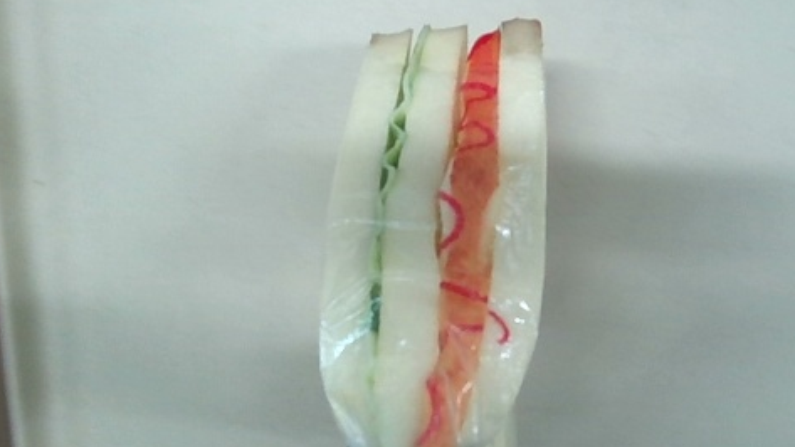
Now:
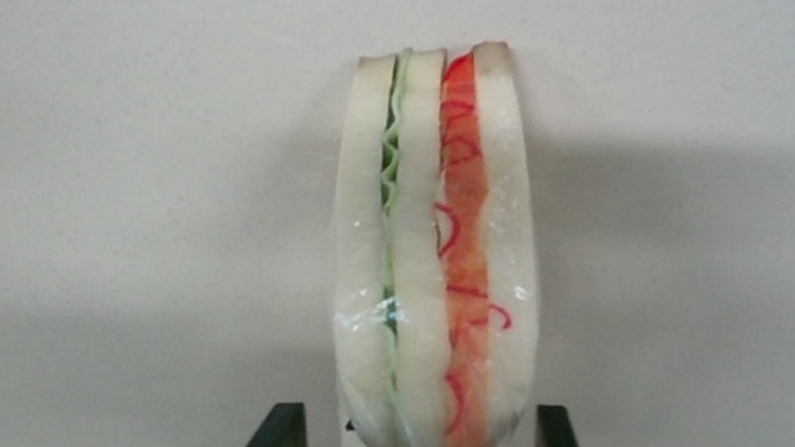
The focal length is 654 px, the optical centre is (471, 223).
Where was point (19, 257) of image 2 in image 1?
[160, 284]
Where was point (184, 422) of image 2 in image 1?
[293, 434]
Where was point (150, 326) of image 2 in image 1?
[270, 348]
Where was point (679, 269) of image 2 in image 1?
[747, 307]
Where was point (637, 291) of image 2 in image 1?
[708, 325]
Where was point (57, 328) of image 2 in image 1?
[189, 347]
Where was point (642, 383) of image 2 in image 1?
[709, 409]
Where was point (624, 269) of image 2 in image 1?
[697, 306]
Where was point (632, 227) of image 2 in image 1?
[706, 268]
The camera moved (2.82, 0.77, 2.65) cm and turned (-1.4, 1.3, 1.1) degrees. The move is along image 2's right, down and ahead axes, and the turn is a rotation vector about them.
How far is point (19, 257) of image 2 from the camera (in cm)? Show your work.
In image 1: (160, 284)
Lens distortion: small
With the camera's turn undone = (160, 284) rotated by (1.4, -1.3, -1.1) degrees = (143, 275)
Parallax in x = 143 - 19 = 124 px
Pixels from centre = 143 - 471 = -328 px
Depth = (focal length · move right - pixels from centre · move ahead) / parallax = (654 · 2.82 - (-328) · 2.65) / 124 = (1844.28 - (-869.2)) / 124 = 2713.48 / 124 = 21.9 cm
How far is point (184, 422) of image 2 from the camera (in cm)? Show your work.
In image 1: (293, 434)
Lens distortion: small
With the camera's turn undone = (293, 434) rotated by (1.4, -1.3, -1.1) degrees = (282, 421)
Parallax in x = 282 - 184 = 98 px
Pixels from centre = 282 - 471 = -189 px
Depth = (focal length · move right - pixels from centre · move ahead) / parallax = (654 · 2.82 - (-189) · 2.65) / 98 = (1844.28 - (-500.85)) / 98 = 2345.13 / 98 = 23.9 cm
